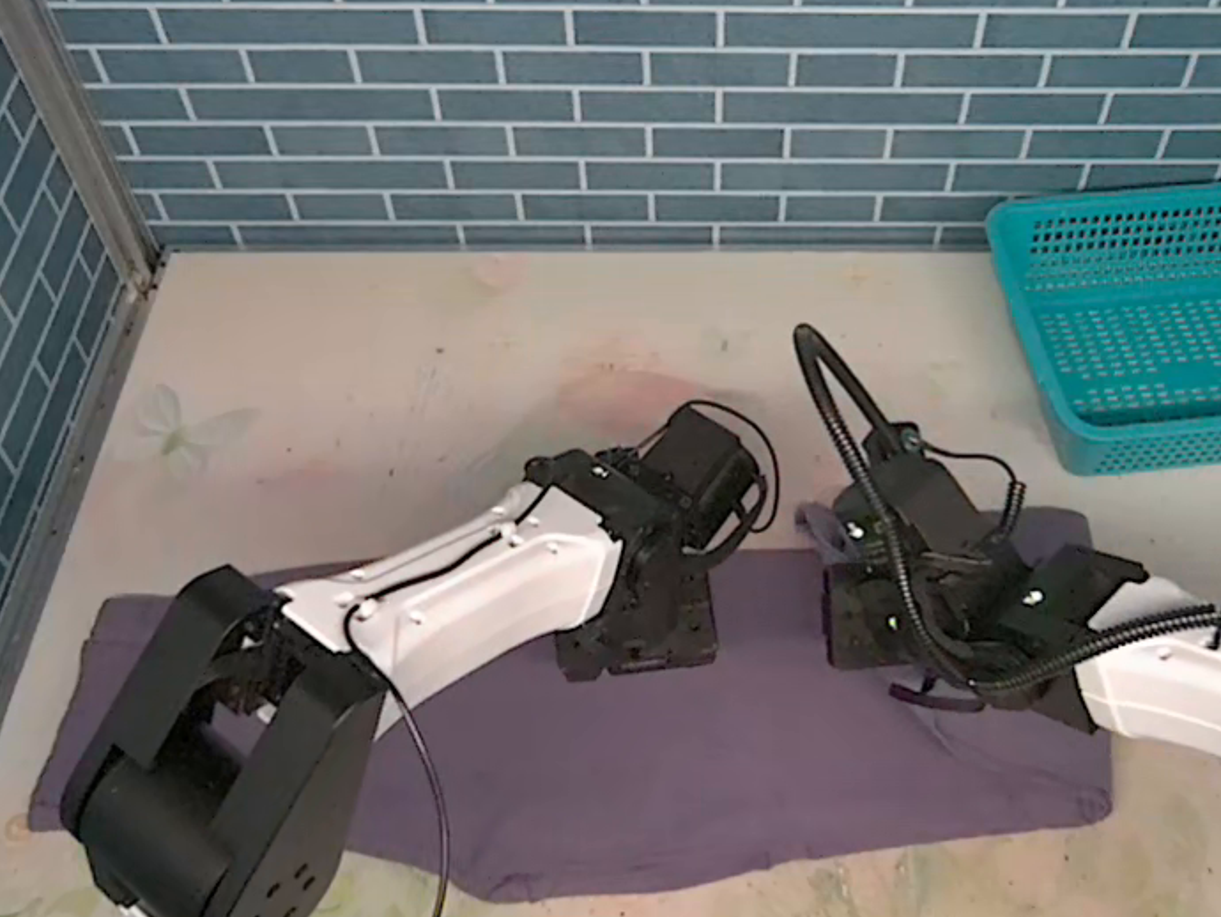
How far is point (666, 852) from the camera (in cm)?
86.6
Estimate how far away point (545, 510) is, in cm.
64.1
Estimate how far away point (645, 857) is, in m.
0.860
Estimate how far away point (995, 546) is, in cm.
68.2
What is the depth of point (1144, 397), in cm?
113.4
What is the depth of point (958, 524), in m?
0.680
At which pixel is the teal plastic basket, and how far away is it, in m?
(1170, 362), 1.159 m
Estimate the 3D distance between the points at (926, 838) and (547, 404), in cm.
47.3
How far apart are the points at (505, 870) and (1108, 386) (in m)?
0.642
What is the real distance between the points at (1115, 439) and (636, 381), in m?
0.404
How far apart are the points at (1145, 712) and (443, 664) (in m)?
0.311
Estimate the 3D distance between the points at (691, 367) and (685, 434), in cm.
39.3
